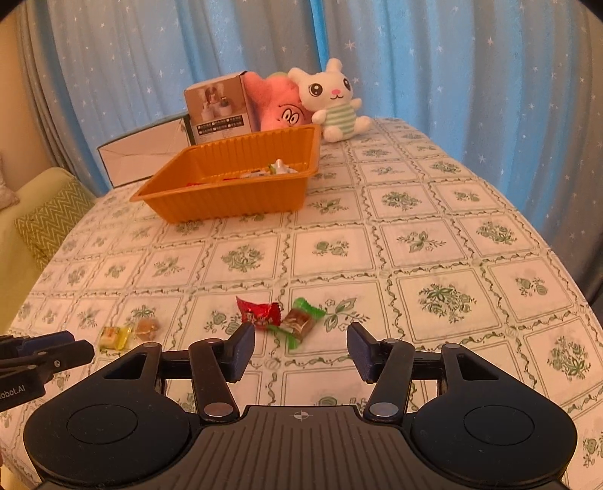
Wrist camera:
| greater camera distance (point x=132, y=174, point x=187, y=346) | Point x=132, y=174. |
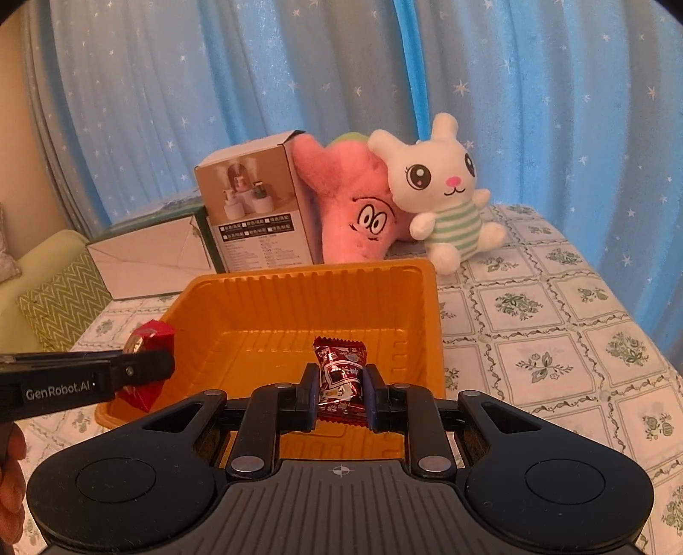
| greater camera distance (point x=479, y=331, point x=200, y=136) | Point x=200, y=136. |
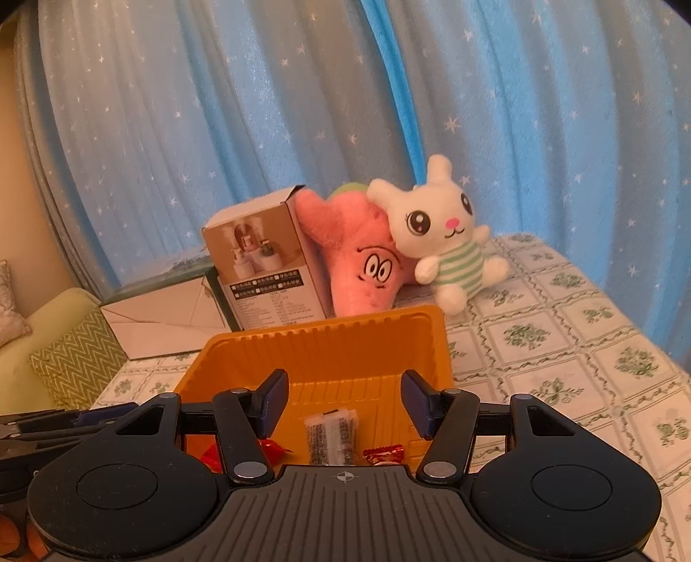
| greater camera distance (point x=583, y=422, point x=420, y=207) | Point x=420, y=207. |
